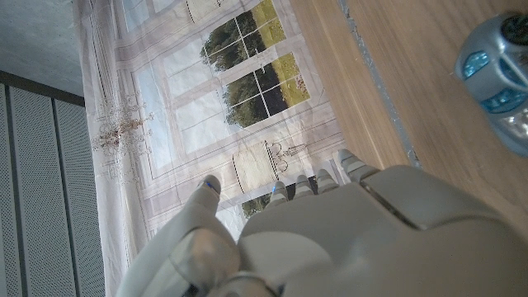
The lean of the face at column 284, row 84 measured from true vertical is 0°.
